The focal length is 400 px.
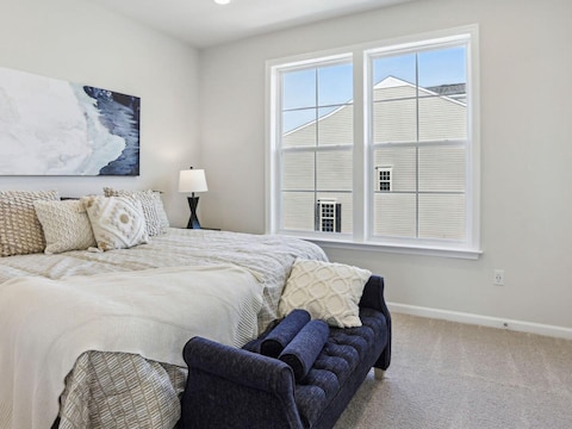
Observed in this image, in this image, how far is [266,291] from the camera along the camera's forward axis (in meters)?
2.07

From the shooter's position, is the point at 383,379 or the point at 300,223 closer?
the point at 383,379

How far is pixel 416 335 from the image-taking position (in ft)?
10.4

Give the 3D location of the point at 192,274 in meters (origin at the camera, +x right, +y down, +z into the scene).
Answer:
(-0.44, 0.28, 1.88)

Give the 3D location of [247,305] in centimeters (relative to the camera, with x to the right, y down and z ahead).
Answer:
(-18, 42, 186)

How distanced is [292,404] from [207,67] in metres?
4.15

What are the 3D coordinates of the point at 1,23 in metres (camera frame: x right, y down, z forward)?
(-2.00, -1.34, 2.75)

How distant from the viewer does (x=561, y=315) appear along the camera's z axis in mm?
3164

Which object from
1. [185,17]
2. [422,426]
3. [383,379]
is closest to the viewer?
[422,426]

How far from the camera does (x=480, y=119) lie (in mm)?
3351

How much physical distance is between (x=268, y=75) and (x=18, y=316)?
11.2ft

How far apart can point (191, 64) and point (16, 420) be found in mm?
3981

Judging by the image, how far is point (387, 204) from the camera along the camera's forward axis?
12.5 feet

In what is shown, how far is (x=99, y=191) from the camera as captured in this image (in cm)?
350

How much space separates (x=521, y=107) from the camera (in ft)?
10.6

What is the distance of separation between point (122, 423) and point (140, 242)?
171 centimetres

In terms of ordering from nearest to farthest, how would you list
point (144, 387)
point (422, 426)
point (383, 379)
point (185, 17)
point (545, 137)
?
point (144, 387), point (422, 426), point (383, 379), point (545, 137), point (185, 17)

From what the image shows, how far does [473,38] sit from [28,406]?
376 cm

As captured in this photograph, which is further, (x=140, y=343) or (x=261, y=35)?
(x=261, y=35)

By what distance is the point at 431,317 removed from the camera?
141 inches

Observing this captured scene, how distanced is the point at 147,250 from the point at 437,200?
2486 mm

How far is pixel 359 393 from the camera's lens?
228 cm

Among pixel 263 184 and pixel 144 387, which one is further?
pixel 263 184
